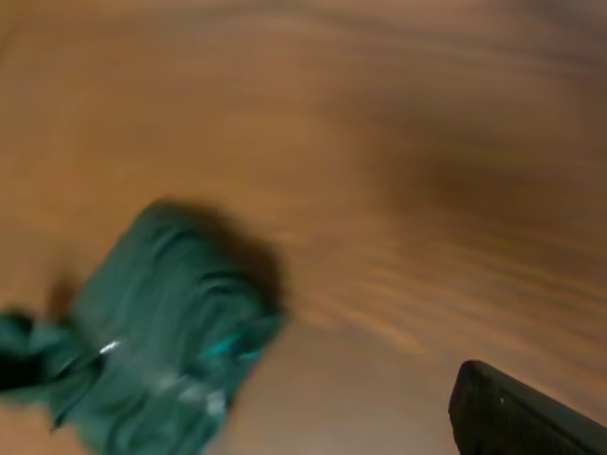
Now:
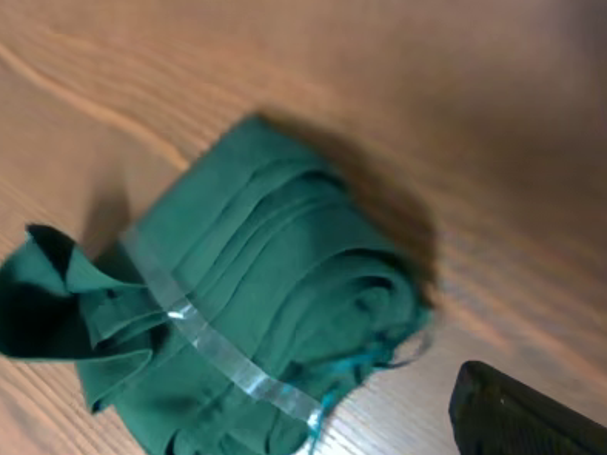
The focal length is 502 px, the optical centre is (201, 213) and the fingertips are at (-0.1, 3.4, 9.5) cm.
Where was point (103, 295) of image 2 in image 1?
[58, 346]
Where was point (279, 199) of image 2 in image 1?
[169, 254]
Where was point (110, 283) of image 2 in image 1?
[63, 335]
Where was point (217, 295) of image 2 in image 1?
[137, 328]
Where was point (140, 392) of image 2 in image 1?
[88, 404]
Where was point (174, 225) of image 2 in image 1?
[104, 287]
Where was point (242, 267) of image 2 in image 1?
[151, 305]
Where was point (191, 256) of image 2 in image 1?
[117, 305]
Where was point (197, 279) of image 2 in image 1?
[122, 320]
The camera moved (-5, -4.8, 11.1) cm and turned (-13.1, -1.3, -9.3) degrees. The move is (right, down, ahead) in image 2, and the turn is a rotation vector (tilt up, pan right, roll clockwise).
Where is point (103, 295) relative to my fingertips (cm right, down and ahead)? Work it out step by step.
In image 1: (58, 346)
Lens distortion: small
With the camera's turn undone = (58, 346) rotated by (13.1, 1.3, 9.3) degrees = (64, 205)
Shift in y = 205 - 295 = -90 px
Pixels from centre = 205 - 213 = -8 px
Depth = (focal length · move down - pixels from centre · move ahead) / shift = (502 · (-4.8) - (-8) · 11.1) / (-90) = (-2409.6 - (-88.8)) / (-90) = -2320.8 / (-90) = 25.8 cm
Right of the camera = (x - centre x) · depth / focal length = (103 - 201) · 25.8 / 502 = -5.0 cm
Down from the camera = (y - centre y) · depth / focal length = (295 - 213) · 25.8 / 502 = 4.2 cm
From the fingertips = (right, down, depth) - fingertips = (-5.0, 4.2, 25.8) - (-0.1, 3.4, 9.5) = (-4.9, 0.8, 16.3) cm
Between the fingers? no
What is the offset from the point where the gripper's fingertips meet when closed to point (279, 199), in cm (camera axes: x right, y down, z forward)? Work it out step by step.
In image 1: (169, 254)
Lens distortion: small
With the camera's turn undone = (169, 254) rotated by (13.1, 1.3, 9.3) degrees = (183, 134)
Shift in x = 183 - 279 = -96 px
Pixels from centre = 183 - 201 = -18 px
Depth = (focal length · move right - pixels from centre · move ahead) / shift = (502 · (-5) - (-18) · 11.1) / (-96) = (-2510 - (-199.8)) / (-96) = -2310.2 / (-96) = 24.1 cm
Right of the camera = (x - centre x) · depth / focal length = (279 - 201) · 24.1 / 502 = 3.7 cm
Down from the camera = (y - centre y) · depth / focal length = (199 - 213) · 24.1 / 502 = -0.7 cm
From the fingertips = (right, down, depth) - fingertips = (3.7, -0.7, 24.1) - (-0.1, 3.4, 9.5) = (3.8, -4.1, 14.6) cm
Between the fingers? no
